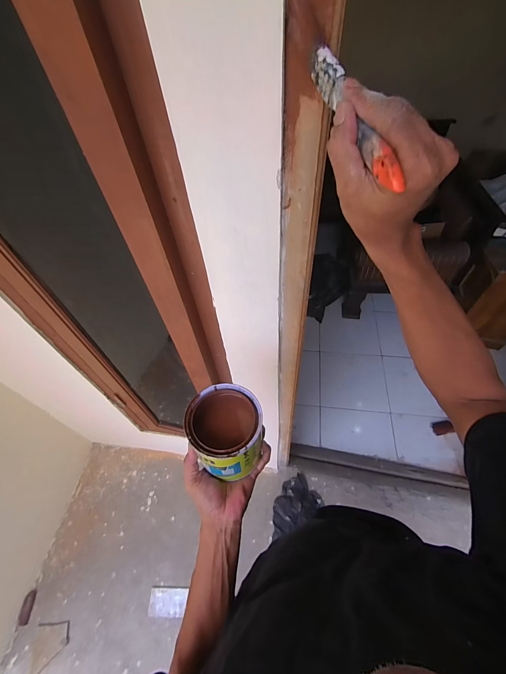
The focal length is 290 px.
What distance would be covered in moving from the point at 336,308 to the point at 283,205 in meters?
1.758

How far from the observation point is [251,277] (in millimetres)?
454

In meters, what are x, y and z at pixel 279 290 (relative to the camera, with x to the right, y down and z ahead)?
(0.043, -0.077, 0.475)

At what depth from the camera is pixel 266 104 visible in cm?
27.9

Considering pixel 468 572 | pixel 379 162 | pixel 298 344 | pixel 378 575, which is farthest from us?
pixel 298 344

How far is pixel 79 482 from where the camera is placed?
135.4 cm

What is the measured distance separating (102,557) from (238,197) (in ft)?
4.855

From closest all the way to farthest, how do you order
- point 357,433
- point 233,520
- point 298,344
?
point 233,520 → point 298,344 → point 357,433

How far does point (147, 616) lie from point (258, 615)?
1.183m

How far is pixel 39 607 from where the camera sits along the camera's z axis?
1.094 m

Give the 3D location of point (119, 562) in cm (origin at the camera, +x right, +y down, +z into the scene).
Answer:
(-53.8, 91.1, 116.4)

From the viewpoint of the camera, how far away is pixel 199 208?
37.9cm

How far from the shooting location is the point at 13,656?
1019 mm

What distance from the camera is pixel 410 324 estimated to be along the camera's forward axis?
1.068 feet

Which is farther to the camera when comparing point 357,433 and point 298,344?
point 357,433

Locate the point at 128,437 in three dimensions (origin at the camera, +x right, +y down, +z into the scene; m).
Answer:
(-0.686, 0.555, 1.584)

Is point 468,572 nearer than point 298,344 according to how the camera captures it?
Yes

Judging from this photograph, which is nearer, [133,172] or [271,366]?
[133,172]

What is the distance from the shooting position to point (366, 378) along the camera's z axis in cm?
169.3

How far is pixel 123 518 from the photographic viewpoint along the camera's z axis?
1255 millimetres

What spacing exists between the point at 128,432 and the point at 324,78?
5.611 ft

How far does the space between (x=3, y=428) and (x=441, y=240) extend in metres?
2.288

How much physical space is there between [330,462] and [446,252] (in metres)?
1.325
